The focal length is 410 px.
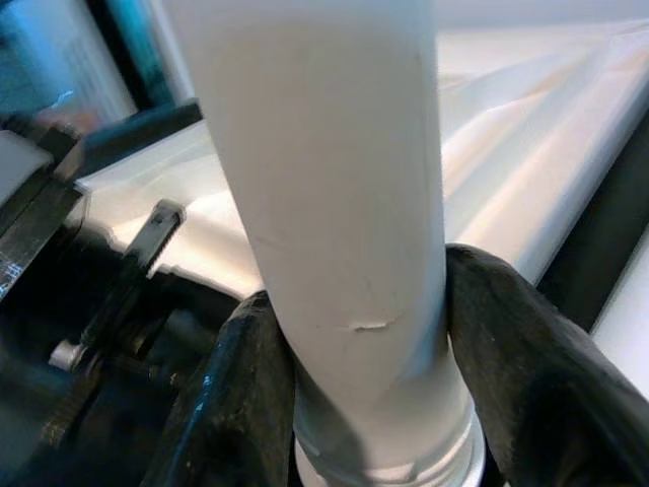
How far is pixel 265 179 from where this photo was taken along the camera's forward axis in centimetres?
6.1

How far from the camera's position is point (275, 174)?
60mm

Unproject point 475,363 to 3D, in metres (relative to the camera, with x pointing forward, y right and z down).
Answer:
(0.072, 0.026, 0.022)

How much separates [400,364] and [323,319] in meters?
0.017

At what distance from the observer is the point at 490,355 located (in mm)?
67

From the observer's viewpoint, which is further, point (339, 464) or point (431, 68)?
point (339, 464)

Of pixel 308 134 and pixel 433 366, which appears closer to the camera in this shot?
pixel 308 134

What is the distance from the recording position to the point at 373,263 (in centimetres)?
6.4

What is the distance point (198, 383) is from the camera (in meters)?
0.064

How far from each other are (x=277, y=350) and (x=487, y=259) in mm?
44

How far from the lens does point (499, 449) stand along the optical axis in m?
0.067

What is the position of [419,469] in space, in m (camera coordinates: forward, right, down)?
(0.088, 0.020, 0.049)

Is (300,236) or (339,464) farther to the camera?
(339,464)

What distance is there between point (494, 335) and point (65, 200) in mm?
106

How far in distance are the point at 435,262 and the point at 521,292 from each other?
0.015m

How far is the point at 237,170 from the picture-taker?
2.49 inches

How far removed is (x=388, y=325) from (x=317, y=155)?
31 mm

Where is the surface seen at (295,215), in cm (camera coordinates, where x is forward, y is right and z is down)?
(6.2, -0.4, -0.3)

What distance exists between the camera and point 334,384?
77mm

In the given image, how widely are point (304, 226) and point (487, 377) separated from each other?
40 millimetres

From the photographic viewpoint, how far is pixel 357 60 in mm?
53
